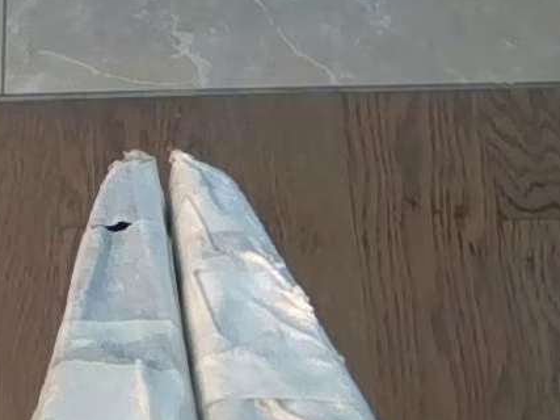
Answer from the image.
How distant is the point at column 464, row 285 from the point at column 55, row 139 in cm?
=> 37.8cm
What distance separates the point at column 181, row 110 from the camera in cm?
=> 79.0cm
How far is the point at column 215, row 139 from the point at column 24, row 387 in cm?
=> 28.2cm
Does the point at column 505, row 345 lie beyond 30cm of the camera? (yes/no)
=> yes
is the point at column 464, row 285 nearer to camera compared to the point at column 24, row 387
(yes/no)
=> no
